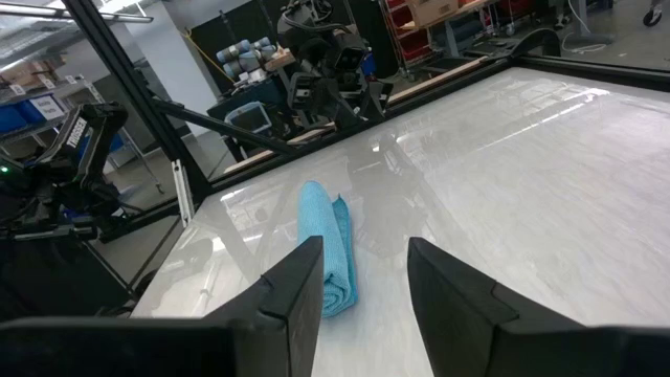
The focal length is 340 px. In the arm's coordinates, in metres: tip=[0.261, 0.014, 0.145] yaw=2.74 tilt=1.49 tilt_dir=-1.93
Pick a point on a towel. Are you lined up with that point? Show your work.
Towel: at (325, 220)
Where the gripper would land if lowered straight down: below the image
Gap right in the image ≈ -0.072 m
Gap up in the image ≈ 0.224 m
Image right, in the arm's axes = (cos(yaw), sin(yaw)) = (cos(2.74), sin(2.74)) = (-0.920, 0.391)
Image up, in the arm's axes = (-sin(yaw), cos(yaw)) = (-0.391, -0.920)
Move = gap right * image right + gap up * image up = -0.072 * (-0.920, 0.391) + 0.224 * (-0.391, -0.920) = (-0.021, -0.234) m
Target = tip + move = (0.261, 0.014) + (-0.021, -0.234) = (0.240, -0.220) m
Length of the move = sqrt((-0.021)^2 + (-0.234)^2) = 0.235 m
Lined up (within 0.02 m)? 0.235 >= 0.02, so no
